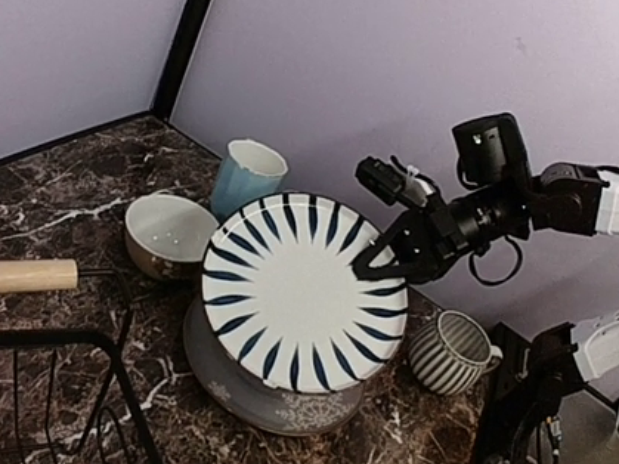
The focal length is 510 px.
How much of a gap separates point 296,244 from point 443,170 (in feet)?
1.186

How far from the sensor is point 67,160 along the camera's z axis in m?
0.655

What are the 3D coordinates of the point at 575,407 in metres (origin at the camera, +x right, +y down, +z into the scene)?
(0.441, 0.281, 0.721)

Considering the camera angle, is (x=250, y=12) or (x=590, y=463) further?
(x=250, y=12)

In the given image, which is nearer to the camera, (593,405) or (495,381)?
(495,381)

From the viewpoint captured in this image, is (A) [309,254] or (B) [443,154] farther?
(B) [443,154]

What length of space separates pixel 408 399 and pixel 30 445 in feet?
1.395

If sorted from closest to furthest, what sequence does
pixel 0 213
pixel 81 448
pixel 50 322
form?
1. pixel 81 448
2. pixel 50 322
3. pixel 0 213

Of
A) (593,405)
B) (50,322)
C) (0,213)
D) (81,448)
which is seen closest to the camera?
(81,448)

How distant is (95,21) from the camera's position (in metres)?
0.635

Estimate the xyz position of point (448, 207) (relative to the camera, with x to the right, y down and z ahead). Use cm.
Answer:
(14.2, -2.5, 50.5)

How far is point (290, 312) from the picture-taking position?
1.523ft

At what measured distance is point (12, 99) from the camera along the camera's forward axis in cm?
57.7

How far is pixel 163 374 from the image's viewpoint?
0.469 meters

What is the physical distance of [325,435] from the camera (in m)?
0.497

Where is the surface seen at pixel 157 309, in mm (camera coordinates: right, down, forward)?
(-164, 84, 527)

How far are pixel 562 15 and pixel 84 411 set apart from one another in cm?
74.7

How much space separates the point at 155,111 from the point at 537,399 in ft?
2.623

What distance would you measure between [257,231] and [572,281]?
545 millimetres

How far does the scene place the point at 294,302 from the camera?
0.471m

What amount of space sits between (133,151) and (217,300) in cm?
40.4

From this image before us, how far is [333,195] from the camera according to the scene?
86.2 centimetres

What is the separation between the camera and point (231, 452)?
17.14 inches
